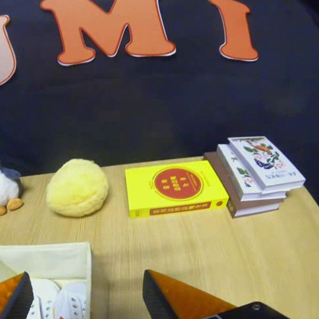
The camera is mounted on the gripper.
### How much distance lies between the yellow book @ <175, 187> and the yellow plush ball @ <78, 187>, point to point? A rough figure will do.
25 cm

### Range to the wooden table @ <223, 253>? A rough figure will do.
44 cm

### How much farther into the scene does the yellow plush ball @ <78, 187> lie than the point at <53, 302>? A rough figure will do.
22 cm

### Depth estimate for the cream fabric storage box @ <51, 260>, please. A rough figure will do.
29 cm

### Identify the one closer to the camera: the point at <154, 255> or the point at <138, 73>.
the point at <154, 255>

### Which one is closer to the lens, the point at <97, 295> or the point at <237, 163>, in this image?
the point at <97, 295>

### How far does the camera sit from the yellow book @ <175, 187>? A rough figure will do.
58 cm

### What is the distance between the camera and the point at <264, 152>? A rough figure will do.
64 cm

